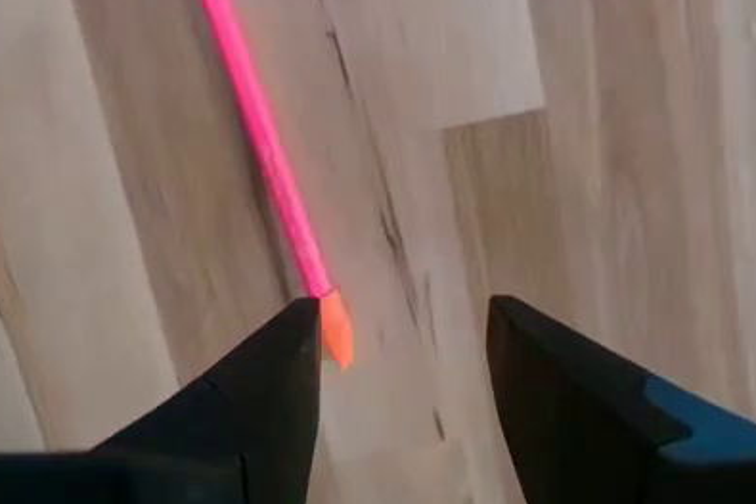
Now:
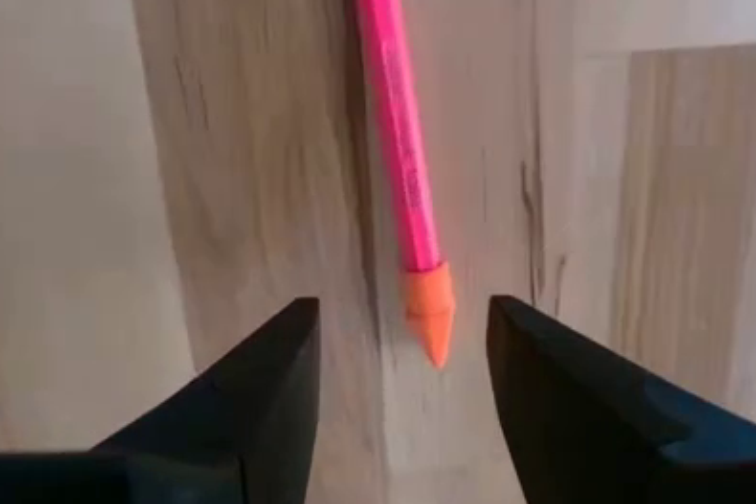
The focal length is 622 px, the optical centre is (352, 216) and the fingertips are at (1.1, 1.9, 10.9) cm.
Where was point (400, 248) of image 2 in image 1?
[303, 281]
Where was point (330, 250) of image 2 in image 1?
[258, 287]
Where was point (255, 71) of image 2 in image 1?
[192, 178]
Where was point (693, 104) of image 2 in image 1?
[496, 159]
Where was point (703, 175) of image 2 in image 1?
[516, 207]
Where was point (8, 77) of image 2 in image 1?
[43, 198]
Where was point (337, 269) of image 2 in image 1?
[264, 301]
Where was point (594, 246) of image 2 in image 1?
[447, 267]
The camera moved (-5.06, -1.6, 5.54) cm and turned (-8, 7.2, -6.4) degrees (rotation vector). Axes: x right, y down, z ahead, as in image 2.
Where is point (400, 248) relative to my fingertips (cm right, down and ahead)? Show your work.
Same point in image 1: (303, 281)
Lens distortion: small
Without the rotation = (303, 281) rotated by (8, -7.2, 6.4) degrees = (221, 184)
Shift in x = 221 − 400 = -179 px
Pixels from centre = 221 − 352 = -131 px
Depth = (focal length × move right − pixels from centre × move ahead) ÷ shift = (622 × (-5.06) − (-131) × 5.54) ÷ (-179) = (-3147.32 − (-725.74)) ÷ (-179) = -2421.58 ÷ (-179) = 13.5 cm
Right of the camera = (x − centre x) × depth ÷ focal length = (400 − 352) × 13.5 ÷ 622 = 1.0 cm
Down from the camera = (y − centre y) × depth ÷ focal length = (248 − 216) × 13.5 ÷ 622 = 0.7 cm
From the fingertips = (right, down, depth) − fingertips = (1.0, 0.7, 13.5) − (1.1, 1.9, 10.9) = (-0.1, -1.2, 2.6) cm
Between the fingers? no
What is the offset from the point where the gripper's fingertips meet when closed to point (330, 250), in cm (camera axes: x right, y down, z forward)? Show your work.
Same point in image 1: (258, 287)
Lens distortion: small
Without the rotation = (258, 287) rotated by (8, -7.2, 6.4) degrees = (174, 185)
Shift in x = 174 − 330 = -156 px
Pixels from centre = 174 − 352 = -178 px
Depth = (focal length × move right − pixels from centre × move ahead) ÷ shift = (622 × (-5.06) − (-178) × 5.54) ÷ (-156) = (-3147.32 − (-986.12)) ÷ (-156) = -2161.2 ÷ (-156) = 13.9 cm
Right of the camera = (x − centre x) × depth ÷ focal length = (330 − 352) × 13.9 ÷ 622 = -0.5 cm
Down from the camera = (y − centre y) × depth ÷ focal length = (250 − 216) × 13.9 ÷ 622 = 0.8 cm
From the fingertips = (right, down, depth) − fingertips = (-0.5, 0.8, 13.9) − (1.1, 1.9, 10.9) = (-1.6, -1.1, 3.0) cm
Between the fingers? no
